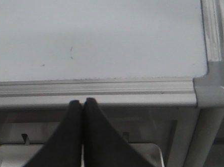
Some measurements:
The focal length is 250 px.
From the end effector fingertips to the white tray @ <21, 158> it is 0.239 metres.
